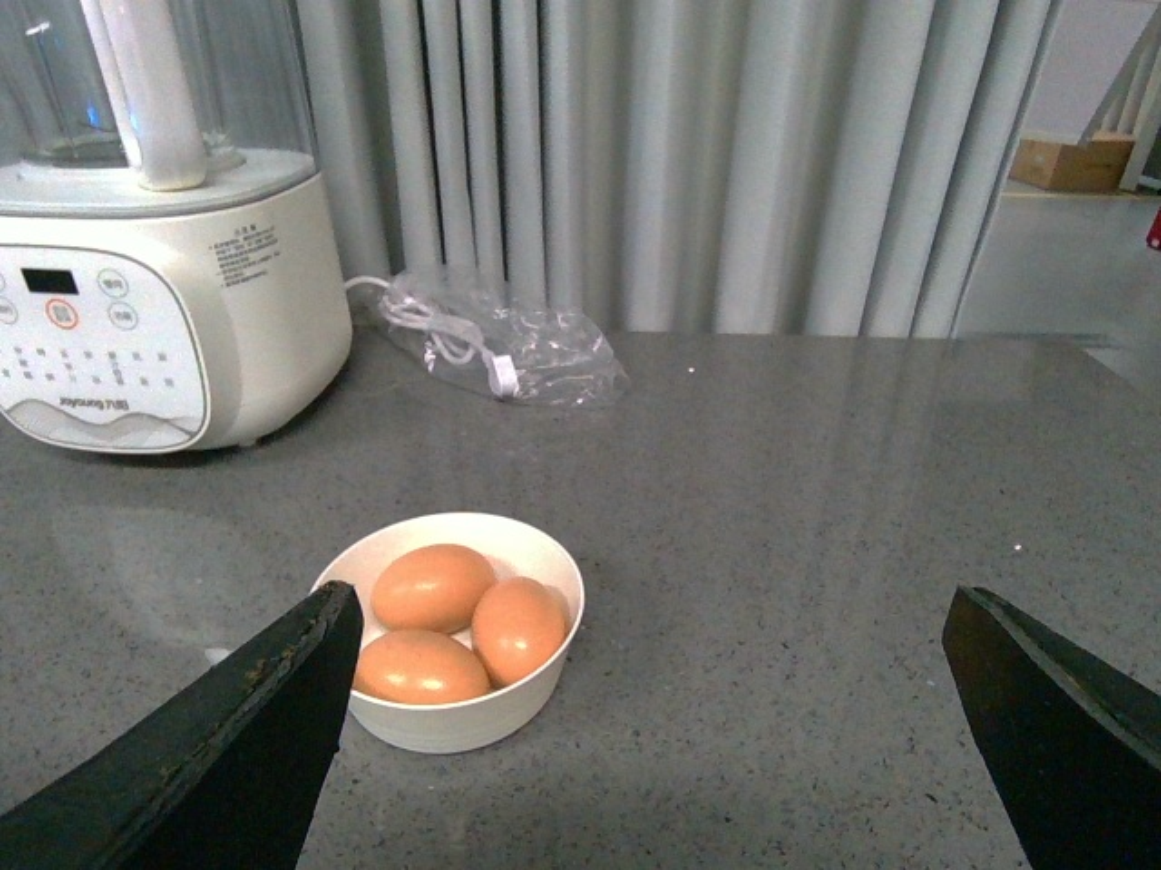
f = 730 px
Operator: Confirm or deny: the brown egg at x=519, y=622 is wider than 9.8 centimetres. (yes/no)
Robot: no
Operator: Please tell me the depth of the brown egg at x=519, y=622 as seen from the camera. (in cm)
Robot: It's roughly 30.4 centimetres from the lens.
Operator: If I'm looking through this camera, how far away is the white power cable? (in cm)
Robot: That's 63.0 centimetres.
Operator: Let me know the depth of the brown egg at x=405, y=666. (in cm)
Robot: Estimated at 28.3 centimetres.
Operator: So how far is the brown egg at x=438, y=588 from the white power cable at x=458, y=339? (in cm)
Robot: Straight line: 34.4 centimetres.
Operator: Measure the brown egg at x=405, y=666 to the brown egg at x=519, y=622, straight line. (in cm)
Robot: Close to 4.9 centimetres.
